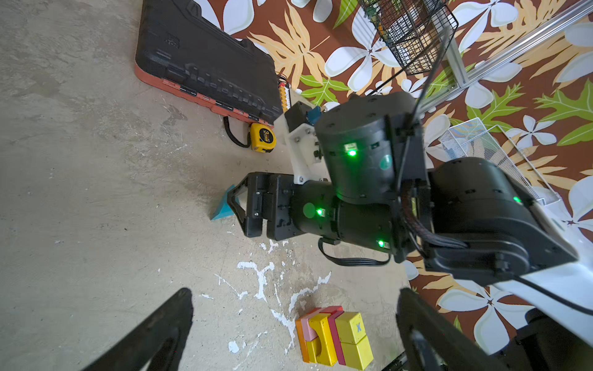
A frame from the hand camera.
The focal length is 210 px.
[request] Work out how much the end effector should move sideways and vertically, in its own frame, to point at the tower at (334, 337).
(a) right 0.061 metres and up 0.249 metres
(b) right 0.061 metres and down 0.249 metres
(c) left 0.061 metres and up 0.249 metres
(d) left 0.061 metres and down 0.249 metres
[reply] (b) right 0.061 metres and down 0.249 metres
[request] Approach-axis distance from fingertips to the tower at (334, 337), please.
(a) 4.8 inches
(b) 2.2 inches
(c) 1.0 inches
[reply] (a) 4.8 inches
